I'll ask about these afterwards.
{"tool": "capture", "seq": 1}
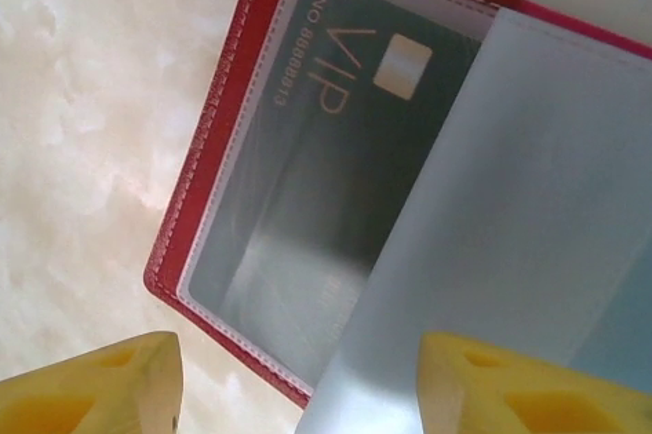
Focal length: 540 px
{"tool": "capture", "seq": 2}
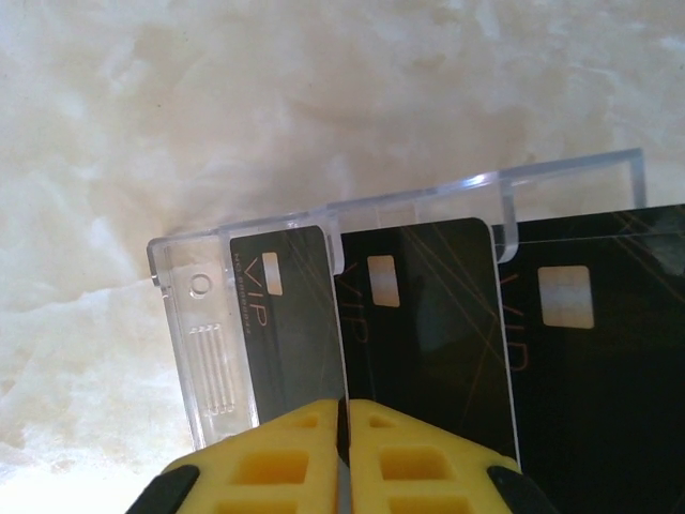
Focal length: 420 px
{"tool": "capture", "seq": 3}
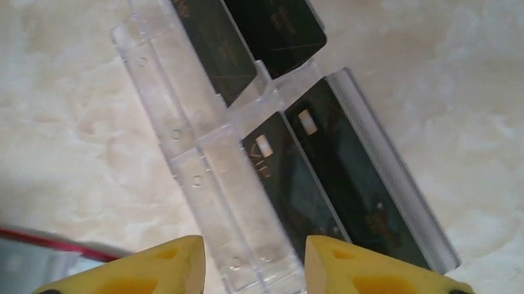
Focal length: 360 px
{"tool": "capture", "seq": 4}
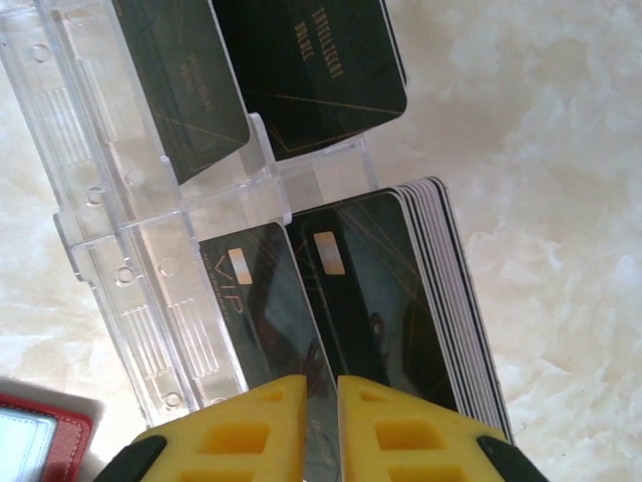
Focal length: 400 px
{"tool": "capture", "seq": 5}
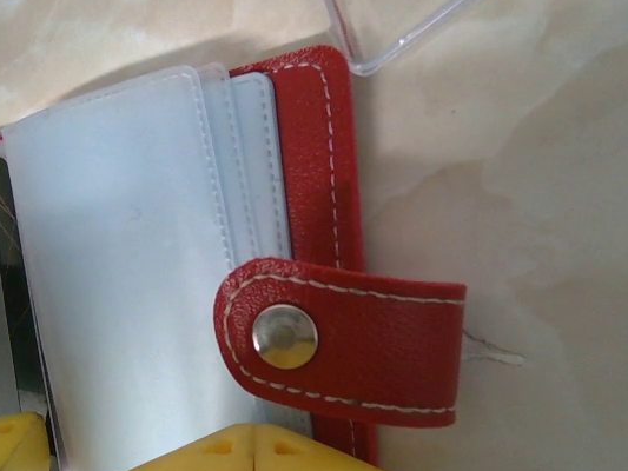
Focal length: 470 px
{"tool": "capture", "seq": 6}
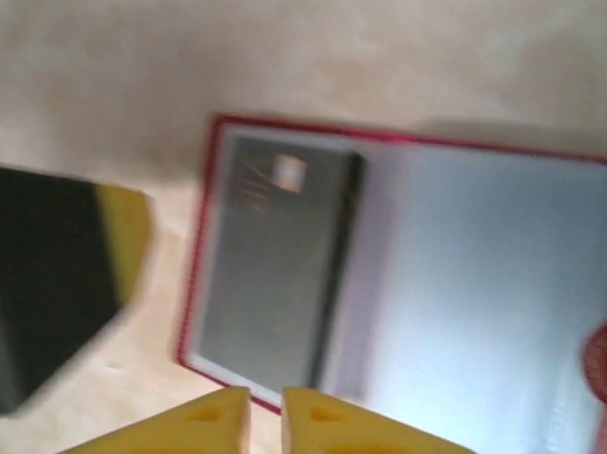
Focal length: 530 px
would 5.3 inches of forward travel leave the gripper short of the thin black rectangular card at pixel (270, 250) No
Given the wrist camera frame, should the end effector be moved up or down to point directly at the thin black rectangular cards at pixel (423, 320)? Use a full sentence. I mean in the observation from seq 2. Pointing the TCP at the thin black rectangular cards at pixel (423, 320) means moving it in the image up.
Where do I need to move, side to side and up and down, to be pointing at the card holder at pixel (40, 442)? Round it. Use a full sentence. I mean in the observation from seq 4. The horizontal and vertical correction to target the card holder at pixel (40, 442) is 5 inches left and 3 inches down.
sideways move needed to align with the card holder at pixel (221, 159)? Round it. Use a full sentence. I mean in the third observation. The TCP must translate sideways to align with the card holder at pixel (221, 159), by 1 inch left.
